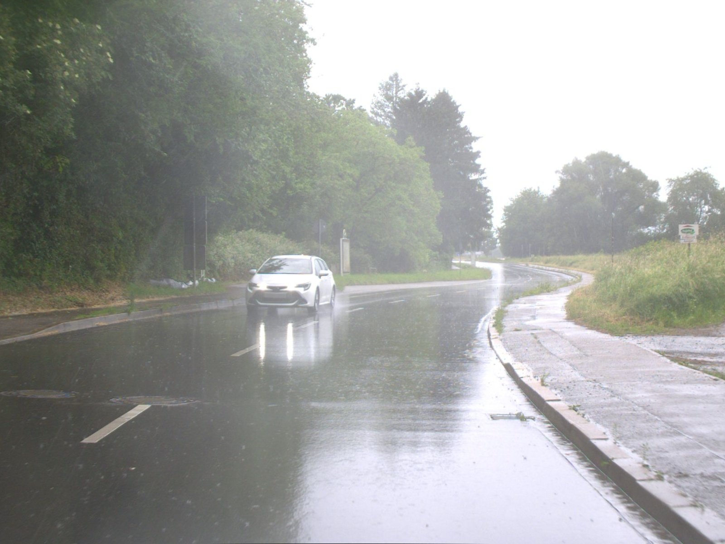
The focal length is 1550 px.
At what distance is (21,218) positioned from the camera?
32.3 meters

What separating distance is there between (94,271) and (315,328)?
5621mm

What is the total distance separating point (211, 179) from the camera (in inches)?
1794

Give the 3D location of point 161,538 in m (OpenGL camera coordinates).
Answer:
(-1.05, -1.38, -8.11)

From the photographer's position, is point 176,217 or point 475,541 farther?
point 176,217

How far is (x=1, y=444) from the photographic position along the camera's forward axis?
29766mm

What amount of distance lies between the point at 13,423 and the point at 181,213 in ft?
56.5

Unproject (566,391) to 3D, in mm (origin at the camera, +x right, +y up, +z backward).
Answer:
(2037, -1189, -15565)

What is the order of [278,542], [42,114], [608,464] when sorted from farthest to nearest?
[42,114], [608,464], [278,542]

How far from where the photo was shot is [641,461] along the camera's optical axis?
420 inches

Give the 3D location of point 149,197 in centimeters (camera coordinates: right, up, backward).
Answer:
(-582, 202, -4230)

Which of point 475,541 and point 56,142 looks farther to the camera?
point 56,142

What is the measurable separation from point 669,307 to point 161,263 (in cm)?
2110

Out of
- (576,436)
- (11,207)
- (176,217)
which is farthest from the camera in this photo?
(176,217)

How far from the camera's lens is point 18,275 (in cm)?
3388

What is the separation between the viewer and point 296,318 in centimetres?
3857

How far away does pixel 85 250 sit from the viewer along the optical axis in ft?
121

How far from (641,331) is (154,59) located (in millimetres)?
13032

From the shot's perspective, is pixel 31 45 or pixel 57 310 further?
pixel 57 310

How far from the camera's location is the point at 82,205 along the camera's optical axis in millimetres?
35996

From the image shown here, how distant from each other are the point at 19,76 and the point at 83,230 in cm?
966

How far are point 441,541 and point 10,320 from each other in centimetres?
2060

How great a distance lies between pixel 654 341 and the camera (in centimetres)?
2336
